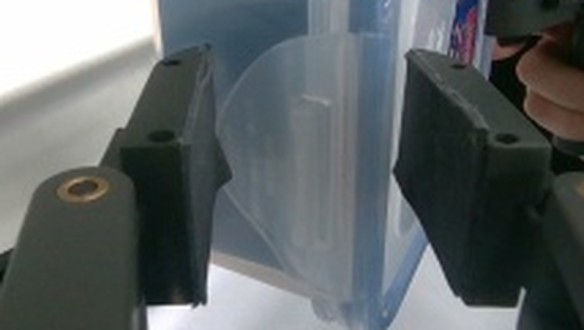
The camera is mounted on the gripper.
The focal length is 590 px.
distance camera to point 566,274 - 7.0 cm
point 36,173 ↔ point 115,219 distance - 29.7 cm
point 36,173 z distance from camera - 33.8 cm
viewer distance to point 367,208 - 13.5 cm
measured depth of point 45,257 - 6.3 cm
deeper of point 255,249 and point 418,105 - Point 255,249
